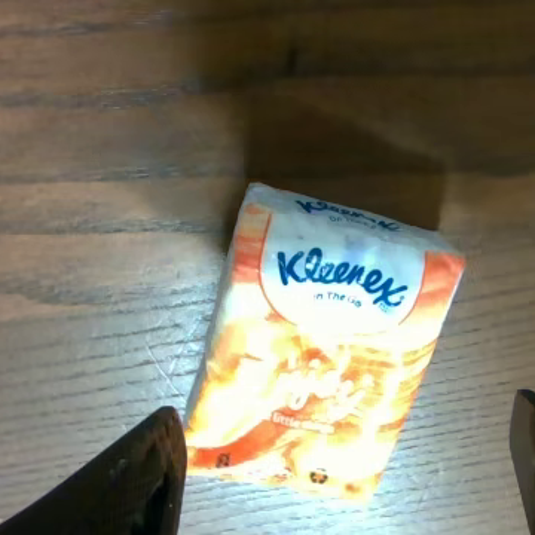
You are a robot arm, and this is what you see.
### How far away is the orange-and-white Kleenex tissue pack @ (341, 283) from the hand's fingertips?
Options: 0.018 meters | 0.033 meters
0.033 meters

